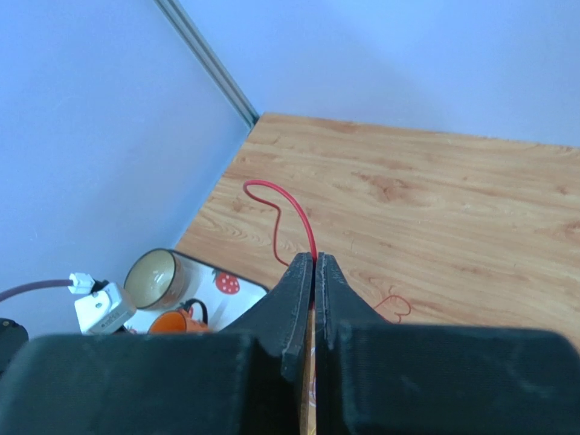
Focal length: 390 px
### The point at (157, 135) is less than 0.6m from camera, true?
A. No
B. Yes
A

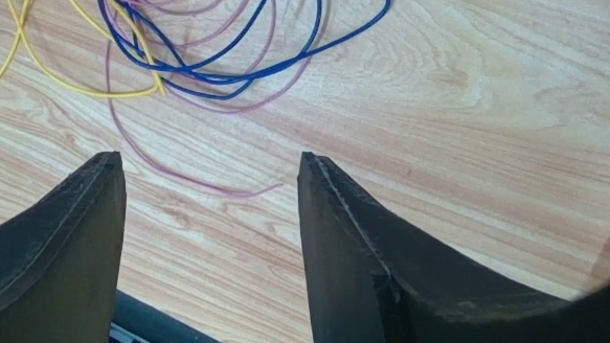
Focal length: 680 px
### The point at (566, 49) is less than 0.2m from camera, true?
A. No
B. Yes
A

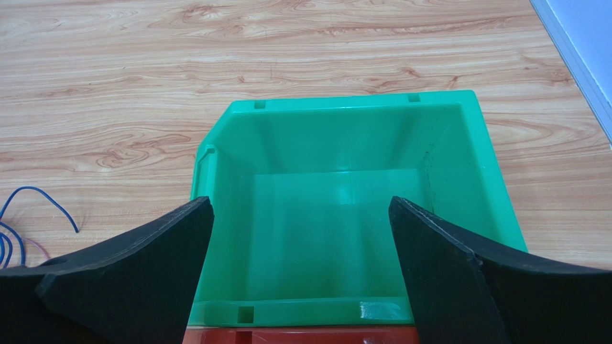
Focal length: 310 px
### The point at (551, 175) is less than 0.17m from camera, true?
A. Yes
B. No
B

